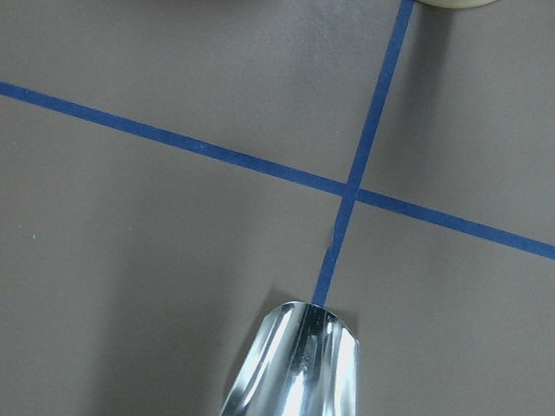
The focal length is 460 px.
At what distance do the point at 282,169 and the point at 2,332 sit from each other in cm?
24.3

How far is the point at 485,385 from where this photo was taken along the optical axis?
0.347 metres

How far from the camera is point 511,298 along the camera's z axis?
35.0 cm

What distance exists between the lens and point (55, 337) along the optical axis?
34.2 cm

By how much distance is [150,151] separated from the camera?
34.8cm

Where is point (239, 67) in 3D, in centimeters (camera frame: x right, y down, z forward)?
(-2.9, -10.8, 35.2)

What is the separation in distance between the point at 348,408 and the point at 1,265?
0.275 meters

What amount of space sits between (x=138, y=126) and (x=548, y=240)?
32.2 cm

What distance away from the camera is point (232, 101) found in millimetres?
351

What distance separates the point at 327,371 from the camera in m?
0.324

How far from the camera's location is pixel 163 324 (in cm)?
34.4

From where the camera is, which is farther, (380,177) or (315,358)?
(380,177)

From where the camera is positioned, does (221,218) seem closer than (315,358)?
No

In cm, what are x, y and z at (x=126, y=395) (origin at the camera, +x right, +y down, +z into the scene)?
(-11.2, 13.9, 34.1)

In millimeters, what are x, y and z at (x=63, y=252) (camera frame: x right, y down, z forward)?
(-161, 34, 344)

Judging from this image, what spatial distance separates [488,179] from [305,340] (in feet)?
0.601

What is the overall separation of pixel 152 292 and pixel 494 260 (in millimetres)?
258

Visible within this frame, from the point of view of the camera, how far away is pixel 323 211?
1.146 feet

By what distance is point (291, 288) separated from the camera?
0.347 m

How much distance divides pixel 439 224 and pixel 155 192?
0.216m

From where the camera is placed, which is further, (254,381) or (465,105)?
(465,105)
